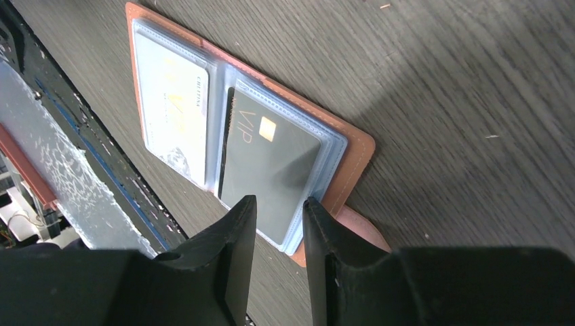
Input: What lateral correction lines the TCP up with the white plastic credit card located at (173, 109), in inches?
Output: left by 2.4
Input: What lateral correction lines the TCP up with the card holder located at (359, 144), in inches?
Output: right by 1.3
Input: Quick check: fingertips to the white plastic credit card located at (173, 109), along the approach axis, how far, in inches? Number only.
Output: 2.2
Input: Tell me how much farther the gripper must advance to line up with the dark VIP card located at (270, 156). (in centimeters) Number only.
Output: 1.6
